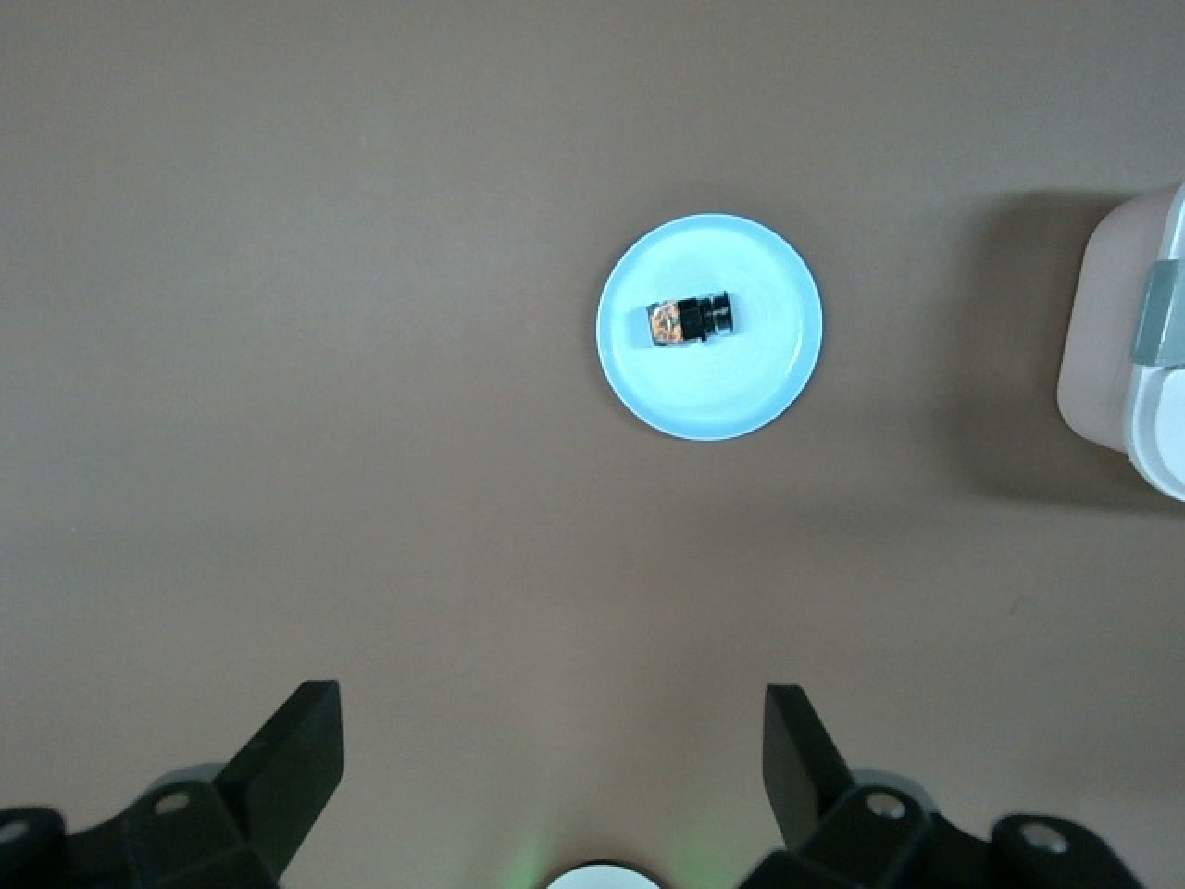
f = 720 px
Q1. How wide is the light blue plate located at x=713, y=389, so I know how far to open the claw?
A1. 18.6 cm

